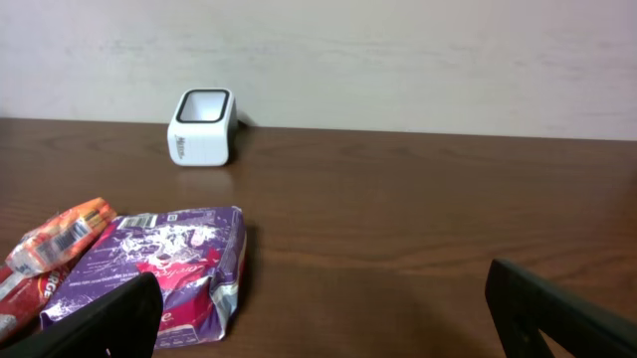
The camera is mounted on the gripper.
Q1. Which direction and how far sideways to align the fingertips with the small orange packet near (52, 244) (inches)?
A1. For the small orange packet near (52, 244): 8.5 inches left.

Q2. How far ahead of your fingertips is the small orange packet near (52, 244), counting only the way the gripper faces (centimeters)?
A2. About 14.2 centimeters.

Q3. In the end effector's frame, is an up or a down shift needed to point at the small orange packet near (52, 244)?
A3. In gripper coordinates, pointing straight at the small orange packet near (52, 244) requires the gripper to move down.

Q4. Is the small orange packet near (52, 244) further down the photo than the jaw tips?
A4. No.

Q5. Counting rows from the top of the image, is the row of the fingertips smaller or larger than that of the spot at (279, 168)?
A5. The row number is larger for the fingertips.

